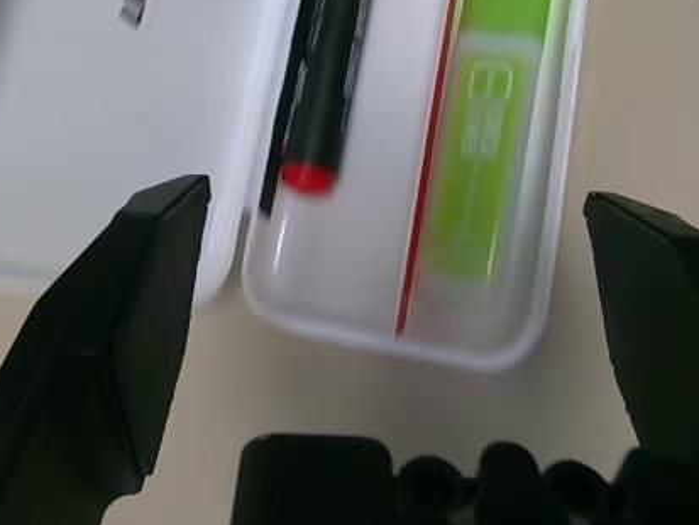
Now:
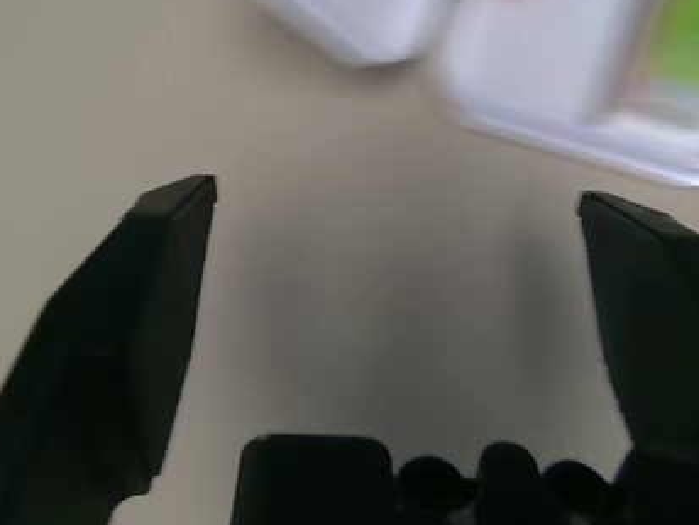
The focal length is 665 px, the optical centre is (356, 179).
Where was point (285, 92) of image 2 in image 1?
hidden
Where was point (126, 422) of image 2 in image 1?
on the gripper
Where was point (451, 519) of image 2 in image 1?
on the gripper
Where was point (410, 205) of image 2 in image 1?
[244, 415]
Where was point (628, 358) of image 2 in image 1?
on the gripper
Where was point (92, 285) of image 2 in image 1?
on the gripper
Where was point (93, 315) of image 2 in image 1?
on the gripper
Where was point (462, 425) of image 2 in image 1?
out of view
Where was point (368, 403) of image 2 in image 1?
out of view
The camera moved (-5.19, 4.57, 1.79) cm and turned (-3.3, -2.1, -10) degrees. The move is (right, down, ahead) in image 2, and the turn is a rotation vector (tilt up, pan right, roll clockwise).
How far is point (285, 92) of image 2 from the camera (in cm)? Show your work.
In image 1: hidden, so can't triangulate
Depth ≈ 20.1 cm
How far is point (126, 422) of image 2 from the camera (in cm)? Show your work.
In image 1: it moves with the camera, so can't triangulate
Depth ≈ 8.4 cm
